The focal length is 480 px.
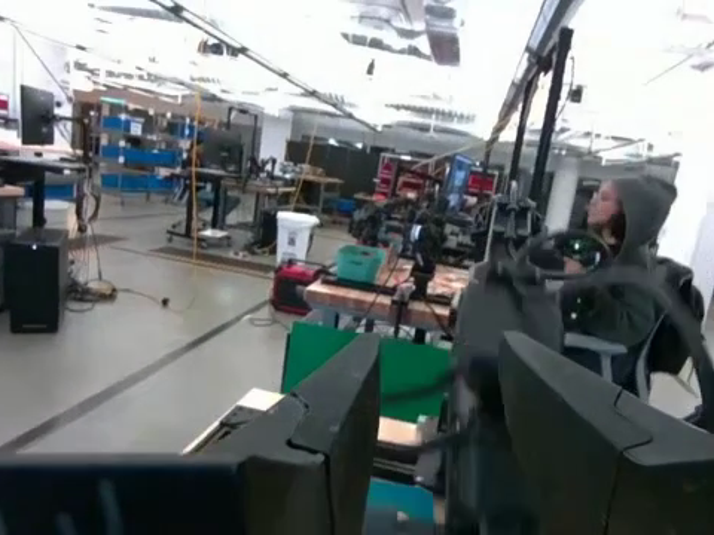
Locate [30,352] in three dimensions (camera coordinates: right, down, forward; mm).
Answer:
(-1916, 506, 2996)

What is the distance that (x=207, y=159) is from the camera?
18.724 ft

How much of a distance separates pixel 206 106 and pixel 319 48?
146.9 cm

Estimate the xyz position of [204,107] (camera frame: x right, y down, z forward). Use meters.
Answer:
(-1.723, -1.824, 5.665)

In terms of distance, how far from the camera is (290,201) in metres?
5.834

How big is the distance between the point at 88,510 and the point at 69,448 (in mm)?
2548

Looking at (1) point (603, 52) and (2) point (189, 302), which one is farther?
(1) point (603, 52)

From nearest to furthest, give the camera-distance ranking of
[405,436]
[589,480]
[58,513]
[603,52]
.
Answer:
[58,513]
[589,480]
[405,436]
[603,52]

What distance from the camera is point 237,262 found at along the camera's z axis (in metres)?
5.568

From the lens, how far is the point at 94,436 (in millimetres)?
2255

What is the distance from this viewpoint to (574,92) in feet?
15.397

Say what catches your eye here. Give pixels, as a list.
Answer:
- hood (647,211)

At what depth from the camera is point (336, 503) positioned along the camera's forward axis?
64mm

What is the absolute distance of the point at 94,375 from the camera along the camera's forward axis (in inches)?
110.91

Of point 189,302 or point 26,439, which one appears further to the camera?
point 189,302

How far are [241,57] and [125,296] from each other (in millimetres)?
2888

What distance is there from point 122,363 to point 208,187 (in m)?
3.304

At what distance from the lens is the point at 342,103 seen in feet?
17.508
